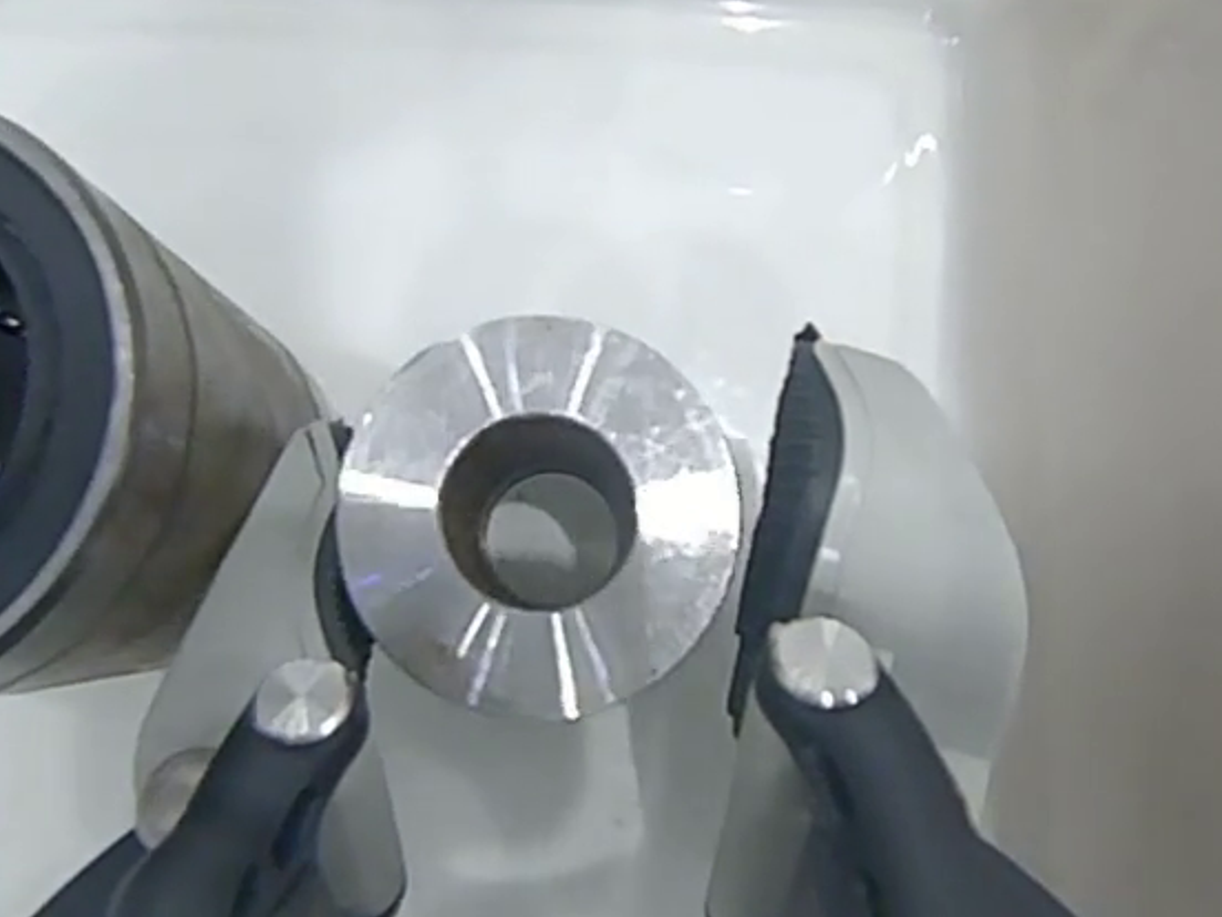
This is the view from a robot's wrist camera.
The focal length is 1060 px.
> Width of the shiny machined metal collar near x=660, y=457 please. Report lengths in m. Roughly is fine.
~0.04 m
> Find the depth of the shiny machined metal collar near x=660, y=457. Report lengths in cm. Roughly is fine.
~10 cm
